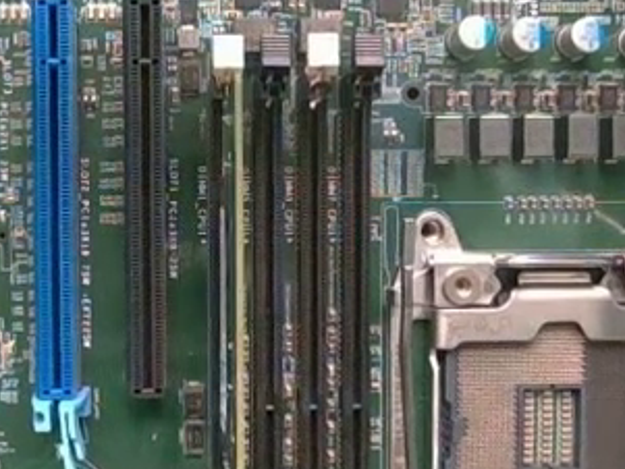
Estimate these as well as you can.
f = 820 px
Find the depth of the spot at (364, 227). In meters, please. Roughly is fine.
0.19

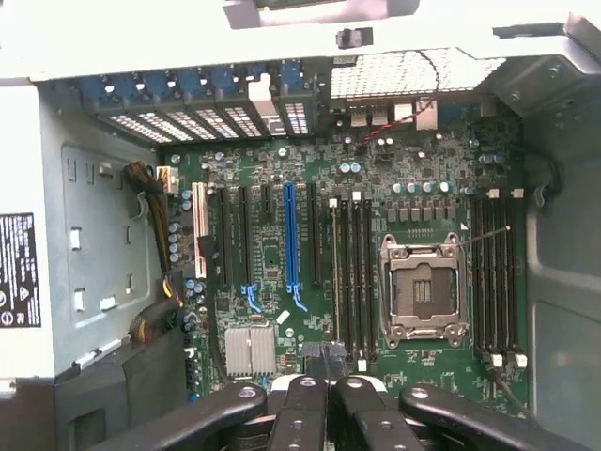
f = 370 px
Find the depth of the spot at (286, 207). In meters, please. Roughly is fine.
0.33

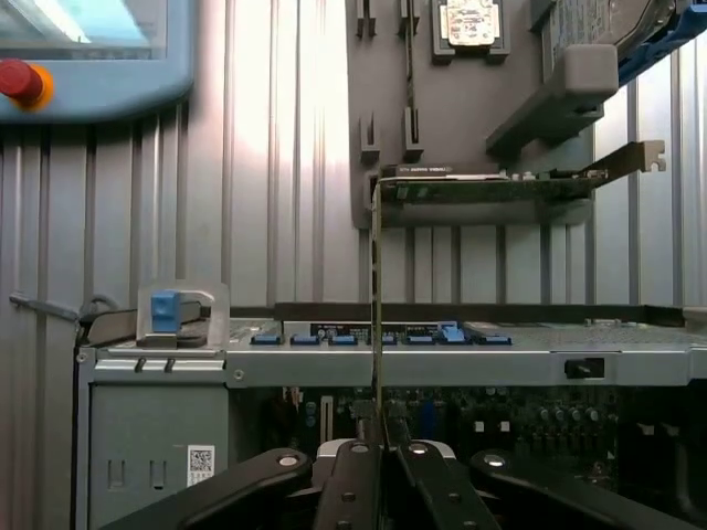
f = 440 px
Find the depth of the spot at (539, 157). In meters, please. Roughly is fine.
0.37

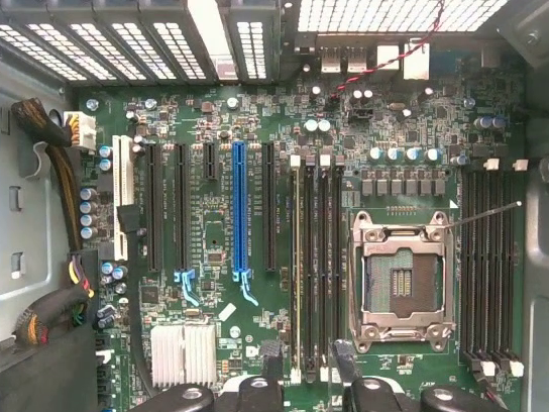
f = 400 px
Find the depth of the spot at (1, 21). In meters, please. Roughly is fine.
0.19

